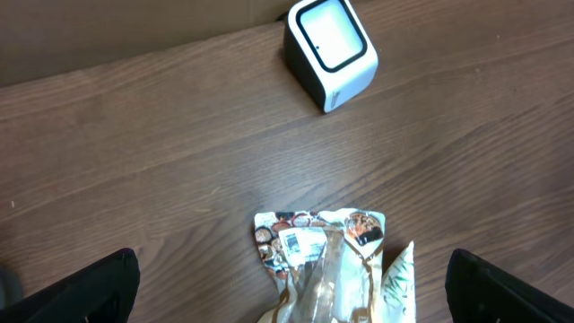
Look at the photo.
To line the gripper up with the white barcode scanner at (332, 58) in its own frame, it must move 30 millimetres up.
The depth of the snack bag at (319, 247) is 313 millimetres.
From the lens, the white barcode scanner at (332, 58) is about 351 millimetres away.
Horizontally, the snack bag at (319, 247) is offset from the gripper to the right.
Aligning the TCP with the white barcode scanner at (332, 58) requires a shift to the right.
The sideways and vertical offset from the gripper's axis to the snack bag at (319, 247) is 34 millimetres right and 147 millimetres down.
